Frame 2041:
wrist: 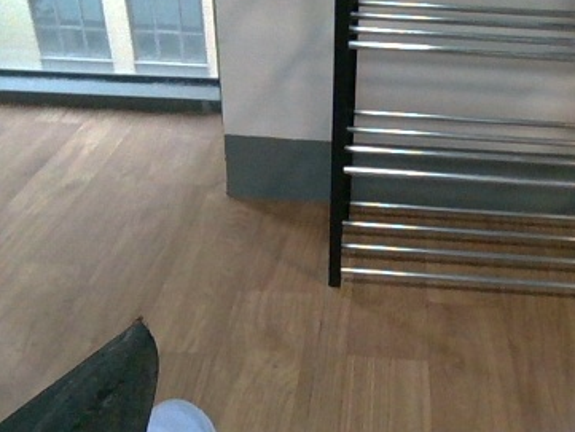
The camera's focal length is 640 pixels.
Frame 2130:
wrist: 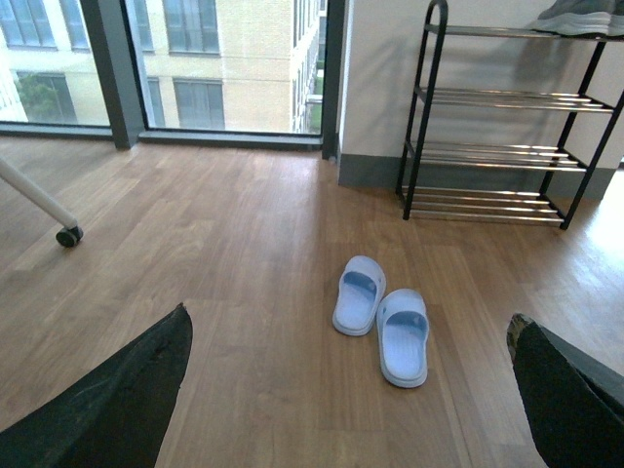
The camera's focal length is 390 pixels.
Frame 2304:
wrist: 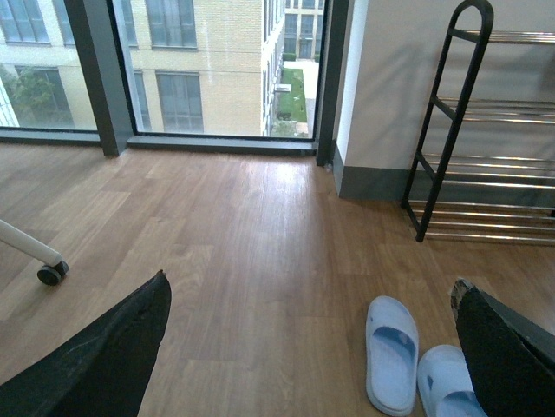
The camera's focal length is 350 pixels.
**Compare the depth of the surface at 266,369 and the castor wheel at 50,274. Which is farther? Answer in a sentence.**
In terms of distance to the camera, between the surface at 266,369 and the castor wheel at 50,274 the larger belongs to the castor wheel at 50,274.

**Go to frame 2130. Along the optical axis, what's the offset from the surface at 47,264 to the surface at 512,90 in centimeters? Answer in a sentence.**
From the camera, the surface at 512,90 is more distant than the surface at 47,264 by 19.2 centimetres.

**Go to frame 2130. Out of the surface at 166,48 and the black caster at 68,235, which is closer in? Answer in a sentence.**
For the surface at 166,48 versus the black caster at 68,235, closer to the camera is the black caster at 68,235.

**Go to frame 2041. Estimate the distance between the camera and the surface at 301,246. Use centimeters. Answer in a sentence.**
The surface at 301,246 sits 99.9 centimetres from the camera.

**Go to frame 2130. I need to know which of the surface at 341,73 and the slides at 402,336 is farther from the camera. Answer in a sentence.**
Between the slides at 402,336 and the surface at 341,73, the one that lies farther from the camera is the surface at 341,73.

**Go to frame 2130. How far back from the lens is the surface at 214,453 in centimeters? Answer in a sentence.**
The surface at 214,453 is at a depth of 57.8 centimetres.

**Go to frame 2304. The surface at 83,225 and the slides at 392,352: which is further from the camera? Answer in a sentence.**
Given the surface at 83,225 and the slides at 392,352, the farther one from the lens is the surface at 83,225.

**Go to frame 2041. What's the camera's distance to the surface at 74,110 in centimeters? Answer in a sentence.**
The distance from the camera to the surface at 74,110 is 155.6 centimetres.

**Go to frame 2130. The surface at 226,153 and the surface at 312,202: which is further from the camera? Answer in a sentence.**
Ranking the surface at 226,153 and the surface at 312,202 by depth, the farther comes out as the surface at 226,153.

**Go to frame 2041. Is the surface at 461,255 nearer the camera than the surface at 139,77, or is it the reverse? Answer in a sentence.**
Between the surface at 461,255 and the surface at 139,77, the one more in the foreground is the surface at 461,255.

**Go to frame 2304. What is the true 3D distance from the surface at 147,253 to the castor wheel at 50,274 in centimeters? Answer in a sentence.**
Taking depth into account, the surface at 147,253 and the castor wheel at 50,274 are 21.6 centimetres apart.

